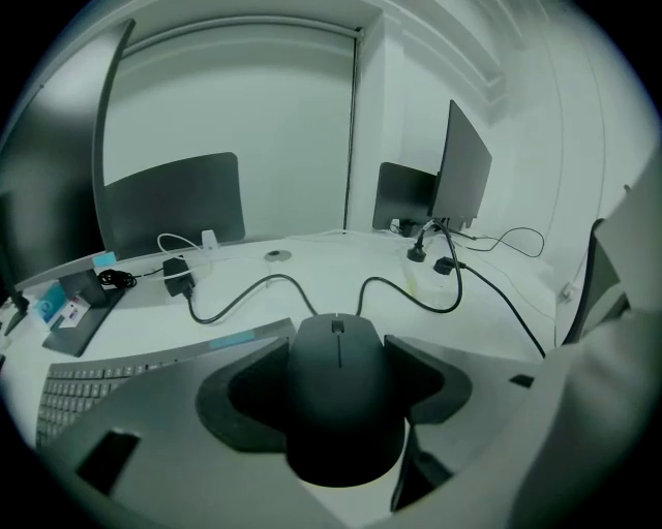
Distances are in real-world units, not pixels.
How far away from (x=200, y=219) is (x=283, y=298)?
0.336 m

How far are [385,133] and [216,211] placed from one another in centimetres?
59.8

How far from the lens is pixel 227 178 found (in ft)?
1.036

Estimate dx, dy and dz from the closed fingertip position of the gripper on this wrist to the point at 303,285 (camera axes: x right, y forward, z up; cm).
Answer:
(-6.2, 16.1, 1.3)

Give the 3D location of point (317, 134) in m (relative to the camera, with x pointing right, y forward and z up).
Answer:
(-0.074, 0.557, 0.549)

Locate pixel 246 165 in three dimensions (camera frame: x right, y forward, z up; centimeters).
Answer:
(-35.4, 52.3, 39.2)

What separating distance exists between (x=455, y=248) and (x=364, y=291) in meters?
0.478

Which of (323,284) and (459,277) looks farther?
(323,284)

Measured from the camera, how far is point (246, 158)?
1.675ft

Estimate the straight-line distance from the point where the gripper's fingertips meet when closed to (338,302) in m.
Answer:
0.128

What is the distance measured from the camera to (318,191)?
67.7 cm

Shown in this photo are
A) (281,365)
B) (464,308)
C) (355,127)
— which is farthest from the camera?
(355,127)

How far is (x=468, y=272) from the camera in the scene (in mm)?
336

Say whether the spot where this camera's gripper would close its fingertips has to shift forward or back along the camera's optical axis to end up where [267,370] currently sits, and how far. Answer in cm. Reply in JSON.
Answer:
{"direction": "back", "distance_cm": 4.4}

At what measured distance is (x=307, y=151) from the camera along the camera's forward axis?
58.0 cm

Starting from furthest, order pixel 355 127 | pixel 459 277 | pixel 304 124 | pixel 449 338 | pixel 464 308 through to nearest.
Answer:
pixel 355 127 → pixel 304 124 → pixel 464 308 → pixel 459 277 → pixel 449 338

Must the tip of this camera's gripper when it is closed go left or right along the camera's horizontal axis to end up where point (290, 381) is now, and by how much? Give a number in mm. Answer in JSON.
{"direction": "left", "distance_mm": 32}

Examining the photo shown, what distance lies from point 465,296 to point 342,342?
30.4cm

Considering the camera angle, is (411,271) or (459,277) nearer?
(459,277)

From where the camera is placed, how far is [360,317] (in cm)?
11.5

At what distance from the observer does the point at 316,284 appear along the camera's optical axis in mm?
275

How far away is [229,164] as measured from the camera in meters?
0.303

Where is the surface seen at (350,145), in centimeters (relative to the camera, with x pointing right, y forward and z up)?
(7.3, 61.8, 54.2)

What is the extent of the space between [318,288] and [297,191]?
21.33 inches

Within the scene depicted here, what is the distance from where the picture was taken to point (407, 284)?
0.286m

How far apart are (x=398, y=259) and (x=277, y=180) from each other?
0.572 meters

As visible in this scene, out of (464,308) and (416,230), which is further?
(416,230)
